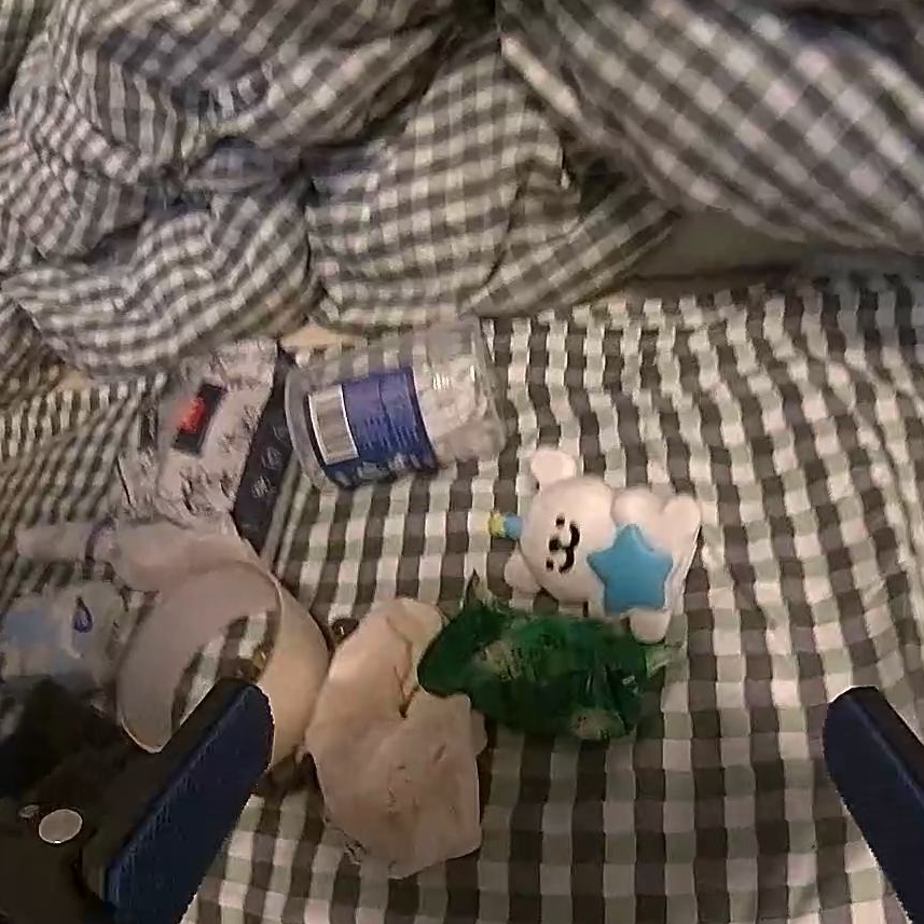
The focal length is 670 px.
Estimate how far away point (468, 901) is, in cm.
17.5
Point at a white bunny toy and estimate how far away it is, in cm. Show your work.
Location: (607, 551)
Edge pixels: (520, 515), (685, 575)
Apparent span = sqrt((685 - 520)^2 + (575 - 515)^2) = 176 px
Real span ≈ 6.1 cm
Distance from the camera = focal length * real span / apparent span = 670 * 6.1 / 176 = 23.2 cm
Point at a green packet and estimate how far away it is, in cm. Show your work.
Location: (565, 677)
Edge pixels: (435, 638), (643, 699)
Apparent span = sqrt((643 - 435)^2 + (699 - 638)^2) = 217 px
Real span ≈ 6.6 cm
Distance from the camera = focal length * real span / apparent span = 670 * 6.6 / 217 = 20.4 cm
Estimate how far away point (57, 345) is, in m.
0.394
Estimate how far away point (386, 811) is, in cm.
17.7
